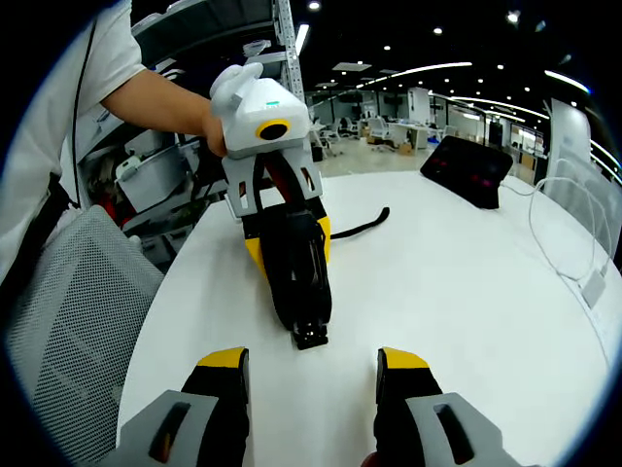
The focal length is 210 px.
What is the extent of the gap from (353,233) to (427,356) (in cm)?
16.8

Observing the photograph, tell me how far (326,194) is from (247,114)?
0.978ft

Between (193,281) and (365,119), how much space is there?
5658mm

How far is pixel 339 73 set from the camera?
411.5 centimetres

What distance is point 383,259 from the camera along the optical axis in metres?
0.22

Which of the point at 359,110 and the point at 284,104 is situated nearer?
the point at 284,104

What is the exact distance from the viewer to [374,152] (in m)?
3.78

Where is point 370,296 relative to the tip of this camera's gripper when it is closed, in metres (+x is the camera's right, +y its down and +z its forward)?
(0.049, -0.017, 0.058)

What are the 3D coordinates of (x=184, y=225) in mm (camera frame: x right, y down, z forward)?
(-903, -158, 1224)

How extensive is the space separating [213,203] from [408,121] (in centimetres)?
555.7

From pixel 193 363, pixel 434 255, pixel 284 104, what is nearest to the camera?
pixel 284 104

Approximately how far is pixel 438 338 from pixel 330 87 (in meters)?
6.19

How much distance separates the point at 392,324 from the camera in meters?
0.15

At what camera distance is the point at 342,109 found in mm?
4692

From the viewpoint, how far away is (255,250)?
18.6 centimetres

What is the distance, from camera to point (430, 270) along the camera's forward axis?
0.646ft

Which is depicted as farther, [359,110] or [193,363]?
[359,110]

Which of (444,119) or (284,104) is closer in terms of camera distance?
(284,104)

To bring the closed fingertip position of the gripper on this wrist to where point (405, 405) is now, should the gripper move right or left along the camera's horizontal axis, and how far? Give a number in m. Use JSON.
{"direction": "right", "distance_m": 0.030}

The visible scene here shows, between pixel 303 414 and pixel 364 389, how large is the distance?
45 mm

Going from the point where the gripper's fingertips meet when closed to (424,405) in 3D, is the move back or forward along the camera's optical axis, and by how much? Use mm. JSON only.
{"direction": "back", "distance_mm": 76}

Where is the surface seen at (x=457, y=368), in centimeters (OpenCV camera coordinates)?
(10.9, 9.1, 10.8)

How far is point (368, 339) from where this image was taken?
0.484 ft

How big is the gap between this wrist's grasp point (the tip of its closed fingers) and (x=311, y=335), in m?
0.02

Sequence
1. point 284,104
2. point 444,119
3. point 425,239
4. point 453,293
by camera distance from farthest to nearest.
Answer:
point 444,119
point 425,239
point 453,293
point 284,104

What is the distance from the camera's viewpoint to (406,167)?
2855mm

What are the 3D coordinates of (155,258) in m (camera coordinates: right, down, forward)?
(-1.256, 0.082, 1.285)
